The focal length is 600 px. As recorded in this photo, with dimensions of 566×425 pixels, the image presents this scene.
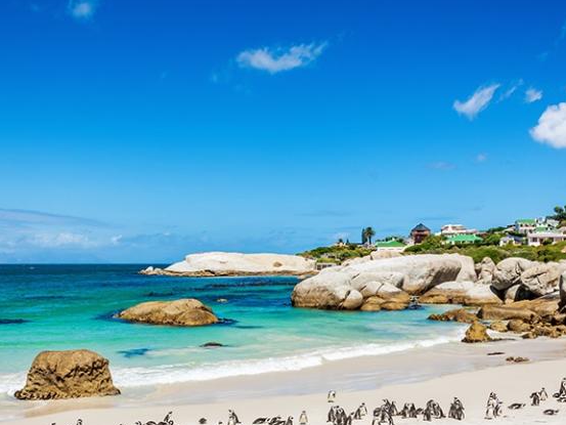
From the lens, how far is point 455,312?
37769mm

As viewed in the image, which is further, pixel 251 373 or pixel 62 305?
pixel 62 305

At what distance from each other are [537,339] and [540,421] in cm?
1683

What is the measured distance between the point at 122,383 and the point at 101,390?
189 cm

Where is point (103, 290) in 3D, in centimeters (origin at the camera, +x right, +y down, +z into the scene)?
(-2061, 895, 6691)

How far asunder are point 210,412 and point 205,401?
160cm

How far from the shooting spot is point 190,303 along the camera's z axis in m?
35.4

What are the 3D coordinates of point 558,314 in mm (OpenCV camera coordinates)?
(15125, 5685, 33694)

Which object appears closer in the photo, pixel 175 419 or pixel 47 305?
pixel 175 419

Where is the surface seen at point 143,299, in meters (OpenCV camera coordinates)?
(-12.37, 7.73, 51.80)

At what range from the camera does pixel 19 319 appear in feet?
122

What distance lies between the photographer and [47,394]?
16.3 meters

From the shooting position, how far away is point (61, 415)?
14.6 meters

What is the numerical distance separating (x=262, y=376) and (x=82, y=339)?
12.1 metres

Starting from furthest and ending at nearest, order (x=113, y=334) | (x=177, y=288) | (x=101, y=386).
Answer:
(x=177, y=288)
(x=113, y=334)
(x=101, y=386)

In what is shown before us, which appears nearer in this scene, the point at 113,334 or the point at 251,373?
the point at 251,373

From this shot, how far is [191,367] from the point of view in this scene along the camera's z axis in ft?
70.4

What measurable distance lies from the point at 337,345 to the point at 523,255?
157 ft

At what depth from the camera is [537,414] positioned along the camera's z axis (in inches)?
560

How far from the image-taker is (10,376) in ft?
62.8

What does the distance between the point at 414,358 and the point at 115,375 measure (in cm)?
1158

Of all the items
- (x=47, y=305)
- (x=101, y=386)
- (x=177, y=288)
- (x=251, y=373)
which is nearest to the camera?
(x=101, y=386)

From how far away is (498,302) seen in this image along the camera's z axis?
143ft
